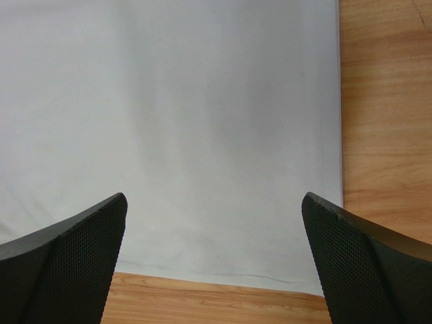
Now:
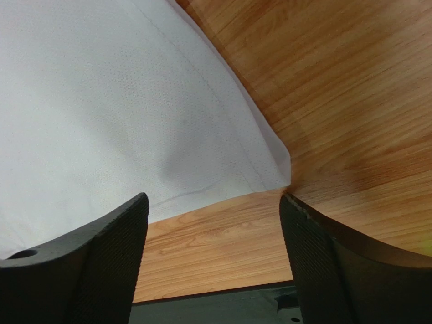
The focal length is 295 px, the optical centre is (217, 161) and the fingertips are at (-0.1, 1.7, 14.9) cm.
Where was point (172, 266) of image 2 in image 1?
[201, 315]
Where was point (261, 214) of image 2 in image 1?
[303, 304]
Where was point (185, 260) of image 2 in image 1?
[217, 314]
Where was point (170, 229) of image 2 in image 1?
[226, 290]
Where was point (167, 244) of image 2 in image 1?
[213, 299]
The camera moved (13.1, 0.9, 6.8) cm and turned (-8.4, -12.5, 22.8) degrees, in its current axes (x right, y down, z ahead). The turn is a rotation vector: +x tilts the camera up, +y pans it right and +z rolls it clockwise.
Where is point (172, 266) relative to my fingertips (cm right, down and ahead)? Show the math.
Match in image 1: (201, 315)
Lens distortion: small
Without the rotation = (201, 315) rotated by (8.4, 12.5, -22.8) degrees = (315, 250)
Parallax in x = 315 − 172 = 143 px
Pixels from centre = 315 − 217 = 98 px
Depth = (focal length × move right − pixels from centre × move ahead) / parallax = (295 × 13.1 − 98 × 6.8) / 143 = (3864.5 − 666.4) / 143 = 3198.1 / 143 = 22.4 cm
Right of the camera = (x − centre x) × depth / focal length = (172 − 217) × 22.4 / 295 = -3.4 cm
Down from the camera = (y − centre y) × depth / focal length = (266 − 161) × 22.4 / 295 = 8.0 cm
From the fingertips = (right, down, depth) − fingertips = (-3.4, 8.0, 22.4) − (-0.1, 1.7, 14.9) = (-3.3, 6.3, 7.5) cm
Between the fingers? no
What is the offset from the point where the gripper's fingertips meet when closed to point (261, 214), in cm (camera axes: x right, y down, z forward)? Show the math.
Match in image 1: (303, 304)
Lens distortion: small
Without the rotation = (303, 304) rotated by (8.4, 12.5, -22.8) degrees = (416, 208)
Parallax in x = 416 − 261 = 155 px
Pixels from centre = 416 − 217 = 199 px
Depth = (focal length × move right − pixels from centre × move ahead) / parallax = (295 × 13.1 − 199 × 6.8) / 155 = (3864.5 − 1353.2) / 155 = 2511.3 / 155 = 16.2 cm
Right of the camera = (x − centre x) × depth / focal length = (261 − 217) × 16.2 / 295 = 2.4 cm
Down from the camera = (y − centre y) × depth / focal length = (214 − 161) × 16.2 / 295 = 2.9 cm
From the fingertips = (right, down, depth) − fingertips = (2.4, 2.9, 16.2) − (-0.1, 1.7, 14.9) = (2.5, 1.2, 1.3) cm
Between the fingers? maybe
